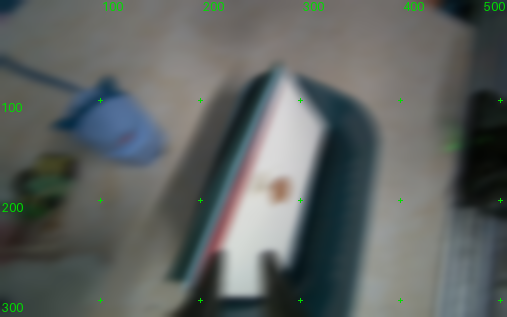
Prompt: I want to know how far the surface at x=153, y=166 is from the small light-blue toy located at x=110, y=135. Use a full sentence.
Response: The estimated distance from the small light-blue toy located at x=110, y=135 to the surface at x=153, y=166 is 3.4 inches.

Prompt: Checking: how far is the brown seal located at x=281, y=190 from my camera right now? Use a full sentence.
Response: Relative to the camera, the brown seal located at x=281, y=190 sits at a depth of 7.7 inches.

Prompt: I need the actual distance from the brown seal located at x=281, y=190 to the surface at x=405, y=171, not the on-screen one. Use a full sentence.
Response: The real-world distance between the brown seal located at x=281, y=190 and the surface at x=405, y=171 is approximately 8.7 inches.

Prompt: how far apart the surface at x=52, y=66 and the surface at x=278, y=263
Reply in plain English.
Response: Straight-line distance, the surface at x=52, y=66 to the surface at x=278, y=263: 14.7 inches.

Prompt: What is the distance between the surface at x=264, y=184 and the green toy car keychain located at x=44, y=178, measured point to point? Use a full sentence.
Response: The surface at x=264, y=184 and the green toy car keychain located at x=44, y=178 are 9.6 inches apart.

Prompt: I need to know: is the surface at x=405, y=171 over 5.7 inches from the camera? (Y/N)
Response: Y

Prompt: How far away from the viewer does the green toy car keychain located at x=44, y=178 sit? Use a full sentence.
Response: Along the camera's viewing axis, the green toy car keychain located at x=44, y=178 is 7.8 inches out.

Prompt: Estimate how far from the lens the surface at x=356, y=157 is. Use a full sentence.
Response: Along the camera's viewing axis, the surface at x=356, y=157 is 8.6 inches out.

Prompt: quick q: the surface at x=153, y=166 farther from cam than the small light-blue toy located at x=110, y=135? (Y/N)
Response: Y

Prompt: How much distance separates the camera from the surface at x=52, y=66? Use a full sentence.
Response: Looking through the camera, the surface at x=52, y=66 is about 9.8 inches away.

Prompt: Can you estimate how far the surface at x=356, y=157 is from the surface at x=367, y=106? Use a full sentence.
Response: In the real scene, the surface at x=367, y=106 and the surface at x=356, y=157 are separated by 4.8 inches, point to point.

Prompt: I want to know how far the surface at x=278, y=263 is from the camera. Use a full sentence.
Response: The distance between the lens and the surface at x=278, y=263 is 3.0 inches.

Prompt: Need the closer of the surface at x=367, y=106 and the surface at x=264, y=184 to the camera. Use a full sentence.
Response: Between the surface at x=367, y=106 and the surface at x=264, y=184, the one that comes first in depth is the surface at x=264, y=184.

